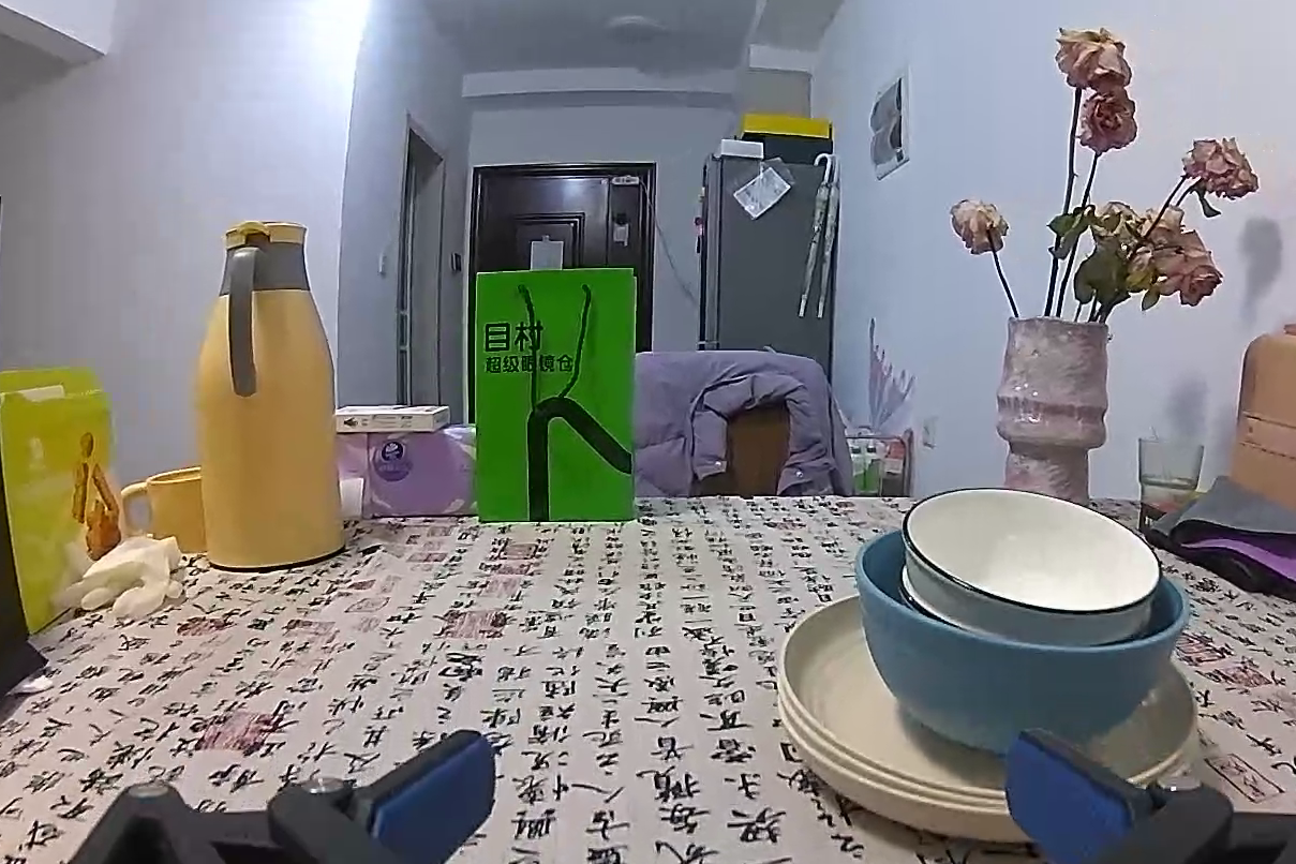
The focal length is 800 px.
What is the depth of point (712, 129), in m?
4.825
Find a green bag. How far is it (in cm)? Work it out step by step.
Location: (555, 337)
Endpoints: (475, 395), (634, 395)
Size in pixels = 634 - 475 = 159 px
Actual size ≈ 17.5 cm
Depth = focal length * actual size / size in pixels = 800 * 17.5 / 159 = 88.1 cm
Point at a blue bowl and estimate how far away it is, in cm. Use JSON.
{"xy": [979, 689], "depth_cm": 28.6}
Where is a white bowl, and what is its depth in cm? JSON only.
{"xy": [1032, 568], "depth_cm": 35.0}
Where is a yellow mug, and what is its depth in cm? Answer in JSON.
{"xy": [175, 496], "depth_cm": 66.0}
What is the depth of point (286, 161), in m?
2.505
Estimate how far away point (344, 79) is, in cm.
247.7
